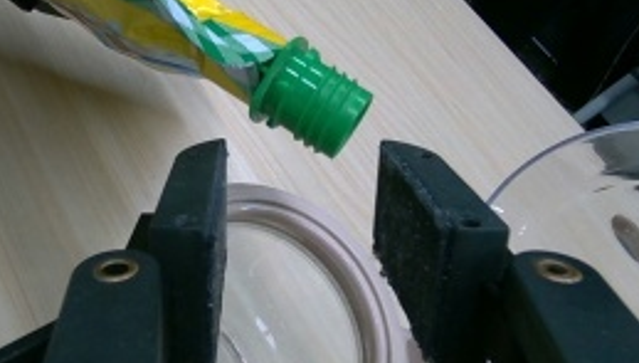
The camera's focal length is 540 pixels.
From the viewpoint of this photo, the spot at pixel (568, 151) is 5.7 in away.
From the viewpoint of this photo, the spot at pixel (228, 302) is 9.4 in away.
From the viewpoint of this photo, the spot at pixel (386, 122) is 15.0 in away.
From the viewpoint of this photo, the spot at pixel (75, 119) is 9.7 in away.
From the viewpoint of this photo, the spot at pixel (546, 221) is 6.1 in away.
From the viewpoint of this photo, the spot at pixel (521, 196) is 6.1 in away.
